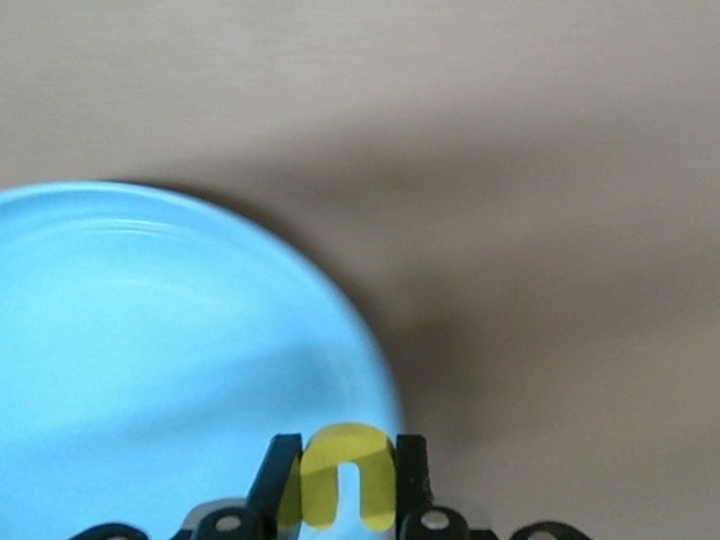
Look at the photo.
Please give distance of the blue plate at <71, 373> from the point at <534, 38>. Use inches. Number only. 8.1
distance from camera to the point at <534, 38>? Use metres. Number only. 0.211
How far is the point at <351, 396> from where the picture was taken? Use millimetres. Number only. 233
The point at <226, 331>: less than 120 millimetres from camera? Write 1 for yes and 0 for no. 0
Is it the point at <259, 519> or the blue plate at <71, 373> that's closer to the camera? point at <259, 519>
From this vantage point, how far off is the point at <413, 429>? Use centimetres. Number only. 25.3
